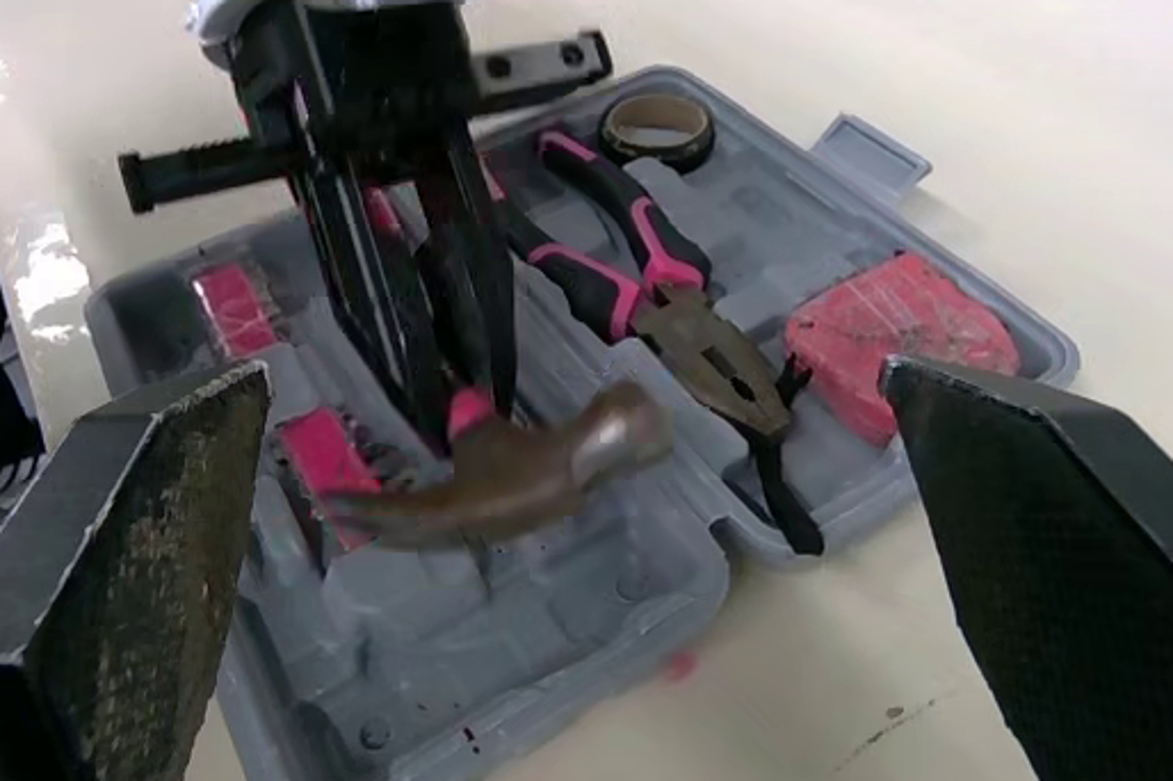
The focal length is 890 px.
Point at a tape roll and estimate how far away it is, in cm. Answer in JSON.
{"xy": [644, 126], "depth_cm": 35.8}
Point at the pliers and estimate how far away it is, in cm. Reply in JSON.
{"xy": [665, 309], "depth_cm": 27.7}
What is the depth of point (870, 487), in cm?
22.9
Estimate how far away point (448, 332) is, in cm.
22.1
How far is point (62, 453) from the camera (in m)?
0.07
